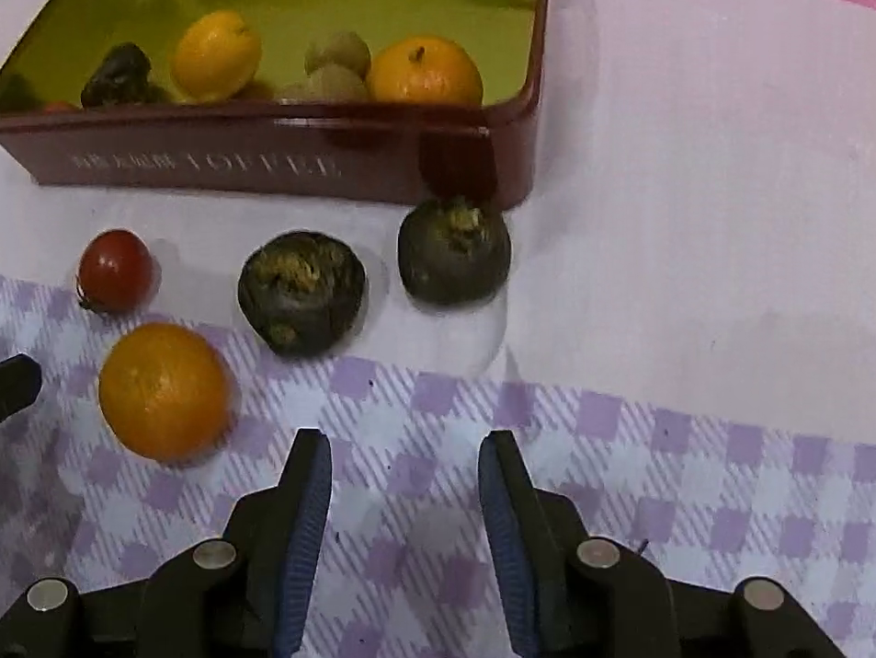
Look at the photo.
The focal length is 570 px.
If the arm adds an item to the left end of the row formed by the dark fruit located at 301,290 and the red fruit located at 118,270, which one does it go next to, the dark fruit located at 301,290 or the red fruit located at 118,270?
The red fruit.

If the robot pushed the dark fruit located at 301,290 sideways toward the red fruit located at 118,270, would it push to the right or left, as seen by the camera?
Left.

